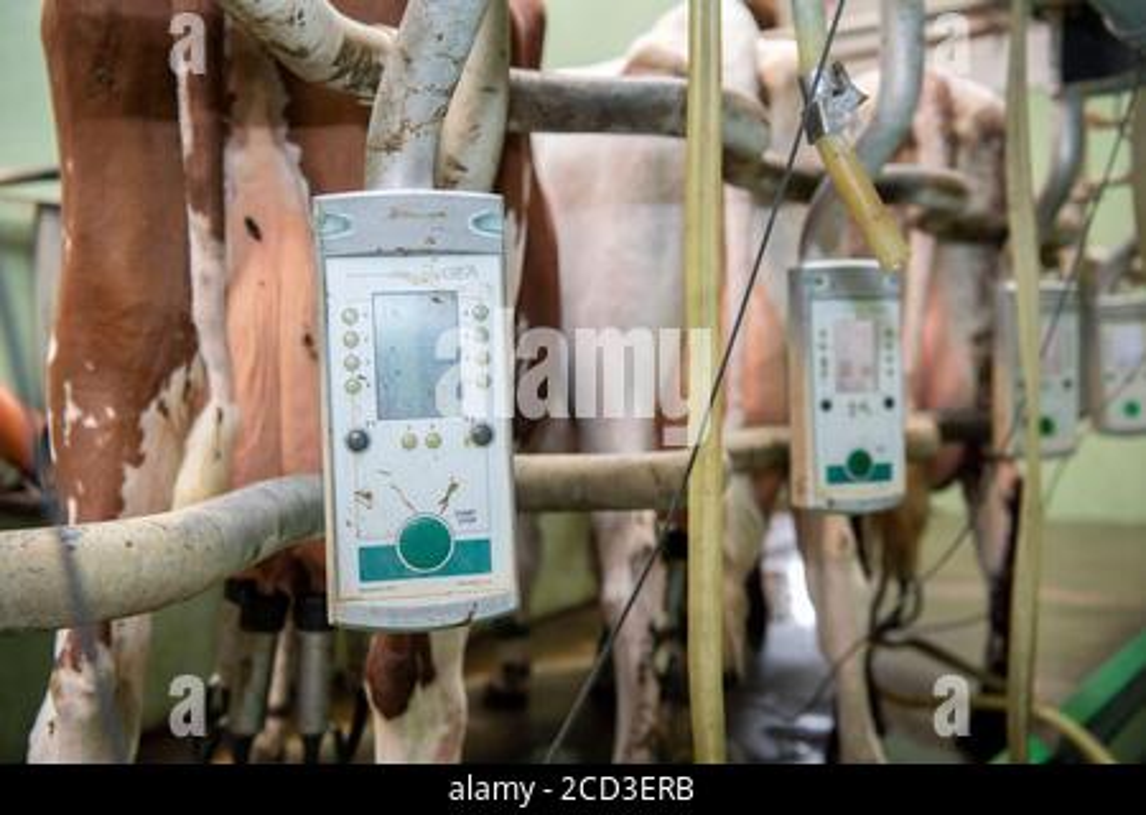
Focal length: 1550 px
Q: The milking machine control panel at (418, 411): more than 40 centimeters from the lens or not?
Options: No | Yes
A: Yes
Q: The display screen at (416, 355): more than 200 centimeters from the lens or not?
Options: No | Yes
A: No
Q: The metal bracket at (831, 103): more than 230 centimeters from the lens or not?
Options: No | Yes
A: No
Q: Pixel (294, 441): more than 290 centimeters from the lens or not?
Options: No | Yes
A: No
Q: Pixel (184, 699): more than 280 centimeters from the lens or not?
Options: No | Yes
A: No
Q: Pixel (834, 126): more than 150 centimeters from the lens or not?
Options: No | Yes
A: No
